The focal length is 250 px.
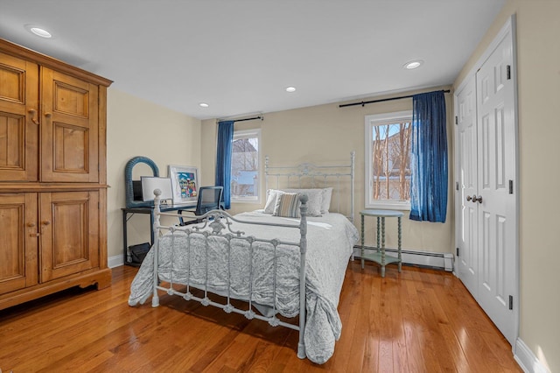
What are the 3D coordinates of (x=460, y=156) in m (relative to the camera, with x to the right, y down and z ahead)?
(2.07, -0.35, 2.86)

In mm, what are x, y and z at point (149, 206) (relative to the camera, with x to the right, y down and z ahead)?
(-1887, 284, 3598)

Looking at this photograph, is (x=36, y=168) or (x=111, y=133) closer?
(x=36, y=168)

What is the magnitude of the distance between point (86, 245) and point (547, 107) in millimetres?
3733

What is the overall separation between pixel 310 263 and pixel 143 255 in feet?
9.24

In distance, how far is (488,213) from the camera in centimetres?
207

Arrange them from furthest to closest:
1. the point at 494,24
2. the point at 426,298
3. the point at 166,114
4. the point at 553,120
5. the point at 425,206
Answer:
the point at 166,114, the point at 425,206, the point at 426,298, the point at 494,24, the point at 553,120

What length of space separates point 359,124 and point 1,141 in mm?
3811

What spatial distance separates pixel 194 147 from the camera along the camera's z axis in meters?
4.72

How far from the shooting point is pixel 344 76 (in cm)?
294

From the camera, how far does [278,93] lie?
3.45m

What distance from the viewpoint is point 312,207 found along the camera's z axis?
3.29m

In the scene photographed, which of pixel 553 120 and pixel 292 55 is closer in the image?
pixel 553 120

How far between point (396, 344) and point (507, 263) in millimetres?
963

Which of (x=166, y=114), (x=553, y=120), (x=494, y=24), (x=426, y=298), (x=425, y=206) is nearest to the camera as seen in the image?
(x=553, y=120)

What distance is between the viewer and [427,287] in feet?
8.73

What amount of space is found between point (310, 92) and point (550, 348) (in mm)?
3161

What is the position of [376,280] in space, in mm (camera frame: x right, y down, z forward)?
(1118, 1088, 2885)

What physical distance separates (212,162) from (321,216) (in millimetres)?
2526

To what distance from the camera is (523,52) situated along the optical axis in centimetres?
155

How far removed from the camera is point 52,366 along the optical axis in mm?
1495

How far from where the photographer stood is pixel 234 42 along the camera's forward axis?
2.23 meters

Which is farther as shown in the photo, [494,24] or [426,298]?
[426,298]
